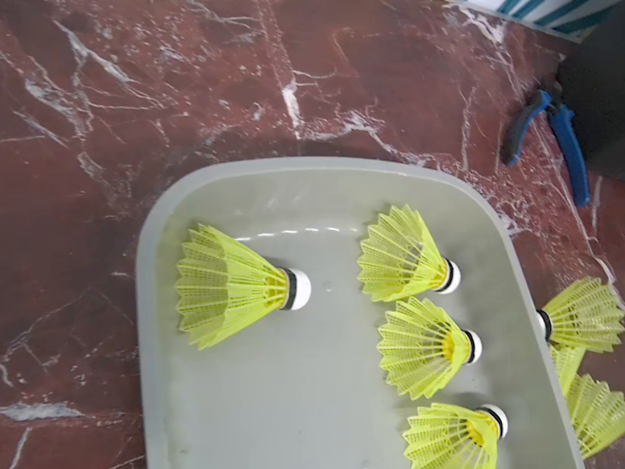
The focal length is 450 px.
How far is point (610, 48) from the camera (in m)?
0.471
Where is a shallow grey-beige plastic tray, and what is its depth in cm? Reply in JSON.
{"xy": [274, 415], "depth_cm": 27.9}
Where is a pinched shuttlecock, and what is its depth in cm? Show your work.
Location: (235, 288)
Endpoints: (207, 346), (254, 253)
Size in the image = √((254 − 207)² + (346 − 253)²) = 104 px
Physical size ≈ 5.5 cm
Distance from the camera = focal length × physical size / size in the image = 450 × 5.5 / 104 = 23.8 cm
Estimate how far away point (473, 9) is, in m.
0.513
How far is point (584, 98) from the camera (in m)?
0.499
